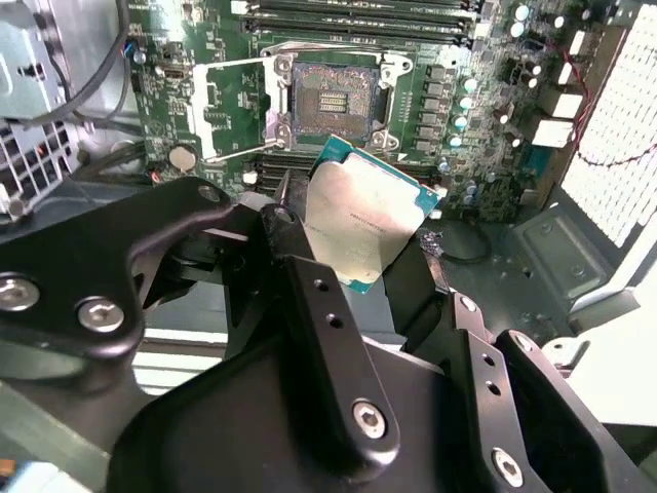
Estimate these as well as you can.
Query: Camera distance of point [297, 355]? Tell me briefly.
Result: Roughly 75 mm from the viewpoint.
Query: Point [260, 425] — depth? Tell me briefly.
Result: Close to 61 mm.
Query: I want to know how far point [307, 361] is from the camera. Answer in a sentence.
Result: I'd say 70 mm.
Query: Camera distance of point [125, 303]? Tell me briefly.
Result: Somewhere near 64 mm.
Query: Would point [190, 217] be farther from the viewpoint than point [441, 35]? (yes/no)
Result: no
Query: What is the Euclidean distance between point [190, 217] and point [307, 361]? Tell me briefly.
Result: About 44 mm apart.
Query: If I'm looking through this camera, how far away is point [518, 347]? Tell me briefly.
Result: Approximately 107 mm.
